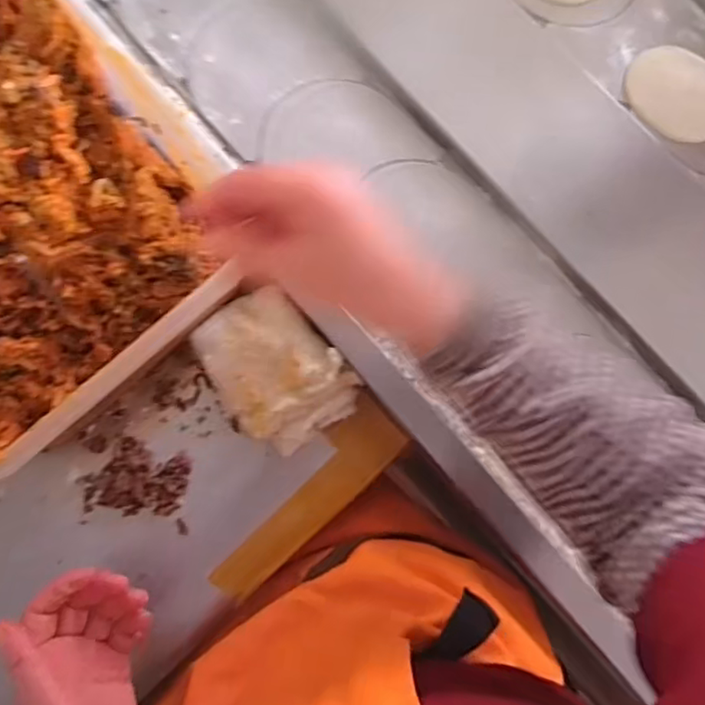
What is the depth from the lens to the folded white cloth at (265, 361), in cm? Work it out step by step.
Edges: (225, 305), (314, 438)
Real size across the view ≈ 12.8 cm
Size in the image = √((314 - 225)² + (438 - 305)²) = 160 px
Focal length ≈ 610 px
Distance from the camera = focal length × real size / size in the image = 610 × 12.8 / 160 = 48.8 cm
